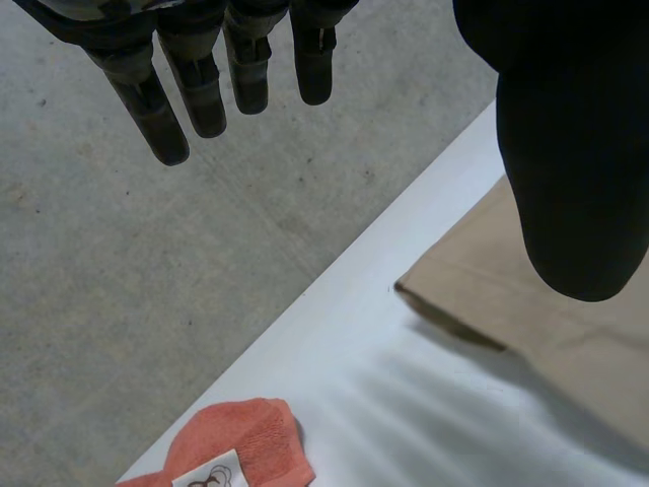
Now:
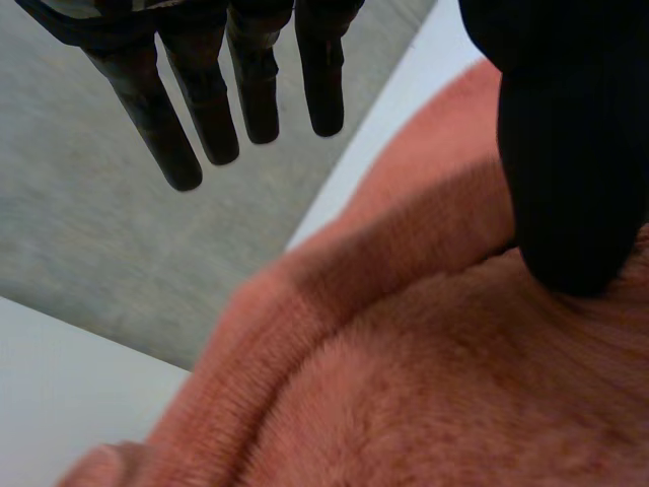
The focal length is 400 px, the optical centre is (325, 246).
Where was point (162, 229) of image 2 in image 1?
[58, 403]
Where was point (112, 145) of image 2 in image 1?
[41, 331]
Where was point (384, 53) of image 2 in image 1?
[283, 294]
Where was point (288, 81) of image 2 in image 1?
[199, 304]
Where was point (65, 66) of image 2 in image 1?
[28, 271]
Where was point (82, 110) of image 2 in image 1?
[28, 302]
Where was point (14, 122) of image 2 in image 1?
out of view
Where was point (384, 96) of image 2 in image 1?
[272, 329]
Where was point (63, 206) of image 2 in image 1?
out of view
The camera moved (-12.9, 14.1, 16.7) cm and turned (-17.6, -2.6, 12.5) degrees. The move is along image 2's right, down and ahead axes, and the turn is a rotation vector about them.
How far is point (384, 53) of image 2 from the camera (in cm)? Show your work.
In image 1: (283, 294)
Lens distortion: small
Corrected for the turn = (283, 294) rotated by (17.6, 2.6, -12.5) degrees = (299, 177)
Shift in y = 177 - 53 = 124 px
Pixels from centre = 177 - 246 = -69 px
Depth = (focal length · move down - pixels from centre · move ahead) / shift = (400 · 14.1 - (-69) · 16.7) / 124 = (5640 - (-1152.3)) / 124 = 6792.3 / 124 = 54.8 cm
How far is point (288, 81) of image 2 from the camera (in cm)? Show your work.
In image 1: (199, 304)
Lens distortion: small
Corrected for the turn = (199, 304) rotated by (17.6, 2.6, -12.5) degrees = (221, 205)
Shift in y = 205 - 81 = 124 px
Pixels from centre = 205 - 246 = -41 px
Depth = (focal length · move down - pixels from centre · move ahead) / shift = (400 · 14.1 - (-41) · 16.7) / 124 = (5640 - (-684.7)) / 124 = 6324.7 / 124 = 51.0 cm
